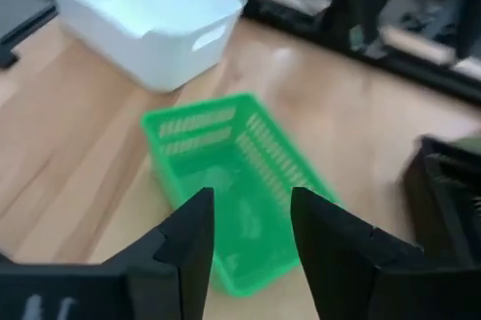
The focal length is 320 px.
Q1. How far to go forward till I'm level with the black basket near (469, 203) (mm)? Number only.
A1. 203

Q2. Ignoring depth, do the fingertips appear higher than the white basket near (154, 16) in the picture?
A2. no

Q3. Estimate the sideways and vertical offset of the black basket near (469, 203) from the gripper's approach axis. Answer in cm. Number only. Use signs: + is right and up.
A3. (25.7, -12.1)

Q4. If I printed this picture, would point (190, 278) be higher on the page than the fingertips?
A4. no

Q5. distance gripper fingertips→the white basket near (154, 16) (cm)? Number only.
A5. 34.7

